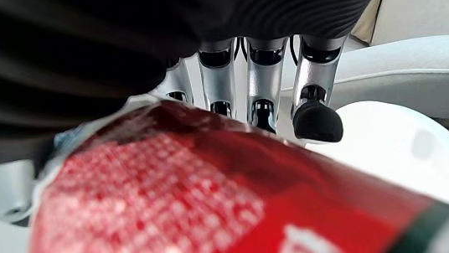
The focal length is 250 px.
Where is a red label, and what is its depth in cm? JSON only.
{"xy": [183, 210], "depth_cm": 5.3}
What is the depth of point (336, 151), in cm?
39.8
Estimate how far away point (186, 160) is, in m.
0.067
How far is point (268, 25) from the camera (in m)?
0.080
